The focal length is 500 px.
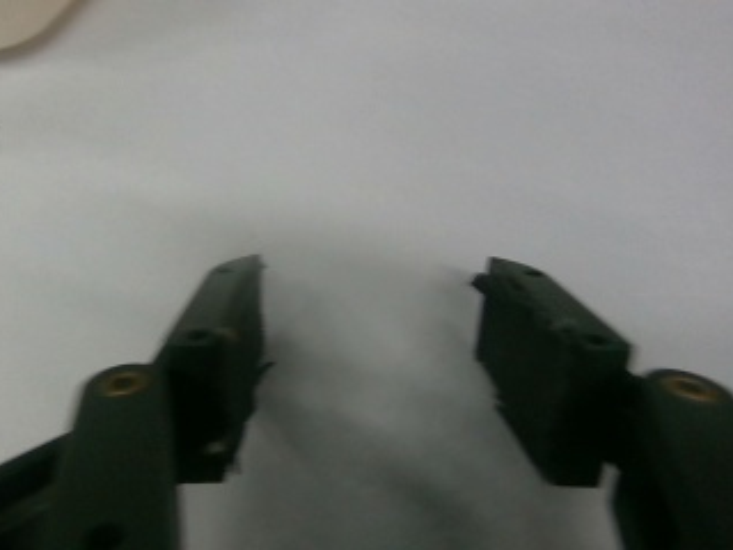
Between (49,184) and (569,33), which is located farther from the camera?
(569,33)

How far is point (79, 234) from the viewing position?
4.84 inches

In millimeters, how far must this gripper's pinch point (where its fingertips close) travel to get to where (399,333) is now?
13

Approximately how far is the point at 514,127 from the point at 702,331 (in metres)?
0.074

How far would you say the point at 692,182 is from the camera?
0.496 ft

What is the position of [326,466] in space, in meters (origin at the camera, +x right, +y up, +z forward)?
(-0.008, -0.039, 0.102)

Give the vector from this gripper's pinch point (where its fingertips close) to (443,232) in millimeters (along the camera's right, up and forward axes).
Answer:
(21, 18, 21)

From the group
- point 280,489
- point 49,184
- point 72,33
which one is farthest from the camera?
point 72,33

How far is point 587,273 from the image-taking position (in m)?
0.132

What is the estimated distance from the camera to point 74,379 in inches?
4.14

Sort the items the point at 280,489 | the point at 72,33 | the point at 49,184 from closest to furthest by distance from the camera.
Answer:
the point at 280,489 → the point at 49,184 → the point at 72,33

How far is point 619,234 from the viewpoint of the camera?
139 mm

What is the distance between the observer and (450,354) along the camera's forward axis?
0.385 feet

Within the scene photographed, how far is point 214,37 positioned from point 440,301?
12.0cm

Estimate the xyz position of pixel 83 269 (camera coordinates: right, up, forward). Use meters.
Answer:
(-0.071, 0.001, 0.118)

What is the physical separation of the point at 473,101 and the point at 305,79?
54 mm

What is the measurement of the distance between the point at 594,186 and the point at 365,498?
10.6 centimetres

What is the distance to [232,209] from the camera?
5.18 inches

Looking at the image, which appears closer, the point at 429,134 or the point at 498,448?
the point at 498,448

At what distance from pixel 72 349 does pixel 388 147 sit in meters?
0.099

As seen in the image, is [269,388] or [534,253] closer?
[269,388]

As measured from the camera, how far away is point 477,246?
133 millimetres

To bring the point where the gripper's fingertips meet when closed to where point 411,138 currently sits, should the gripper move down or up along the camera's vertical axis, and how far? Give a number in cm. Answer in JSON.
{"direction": "up", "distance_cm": 4.7}

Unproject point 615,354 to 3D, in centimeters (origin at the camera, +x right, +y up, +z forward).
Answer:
(3.3, -1.1, 7.0)

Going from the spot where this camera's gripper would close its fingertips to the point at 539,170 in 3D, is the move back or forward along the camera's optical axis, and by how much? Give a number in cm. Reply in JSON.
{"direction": "forward", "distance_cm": 3.5}

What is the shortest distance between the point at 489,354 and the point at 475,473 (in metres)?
0.025

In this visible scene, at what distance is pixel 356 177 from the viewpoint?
0.141 m
